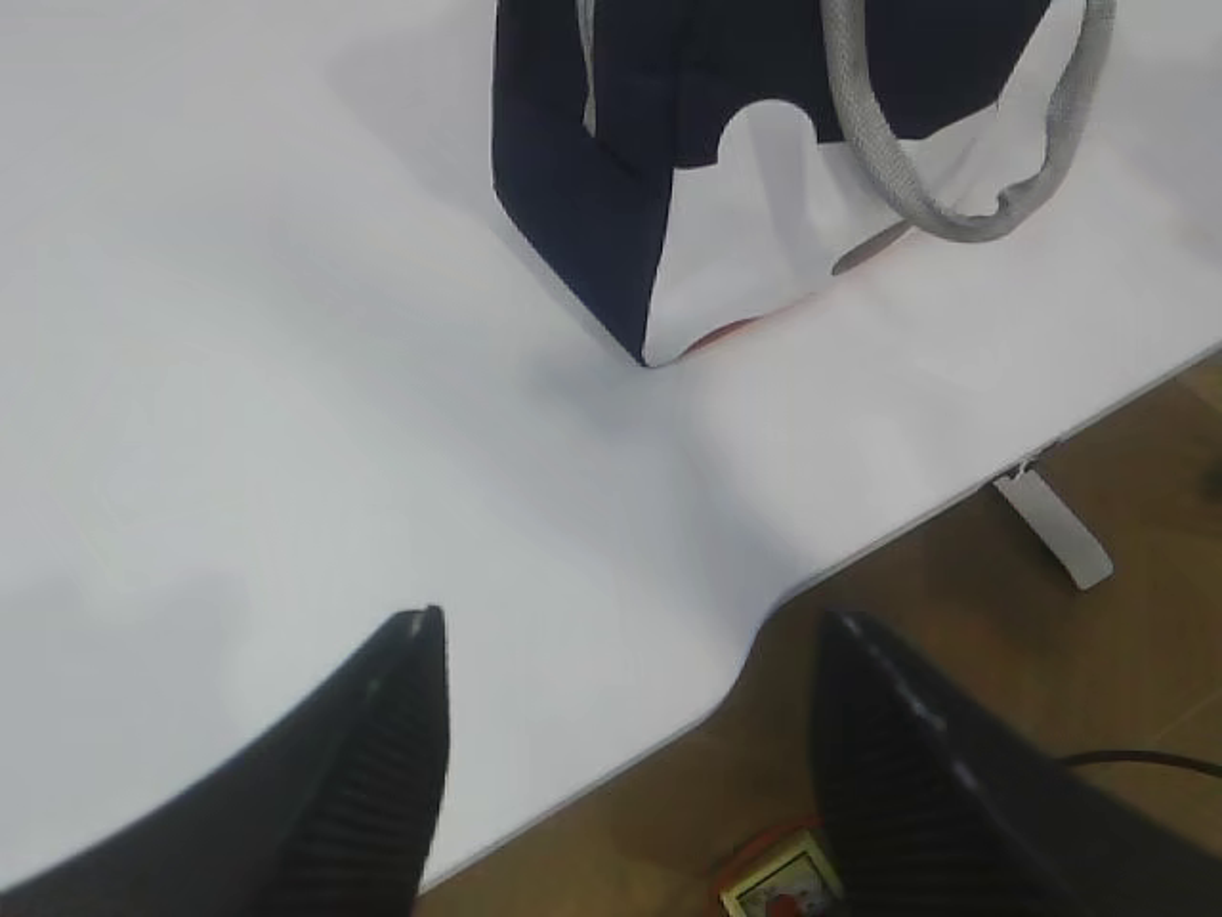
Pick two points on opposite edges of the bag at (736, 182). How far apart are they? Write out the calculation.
True span ≈ 25.9 cm
Edge pixels: (495, 182), (1060, 182)
Span in the image = 1060 − 495 = 565 px
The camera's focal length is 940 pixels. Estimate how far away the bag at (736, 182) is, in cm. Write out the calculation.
Distance = focal length × true span / span in the image = 940 × 25.9 / 565 = 43.1 cm
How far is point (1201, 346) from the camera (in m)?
0.480
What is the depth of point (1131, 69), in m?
0.588
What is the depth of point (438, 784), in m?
0.115
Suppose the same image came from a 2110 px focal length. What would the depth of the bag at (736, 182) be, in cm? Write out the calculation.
Distance = focal length × true span / span in the image = 2110 × 25.9 / 565 = 96.7 cm
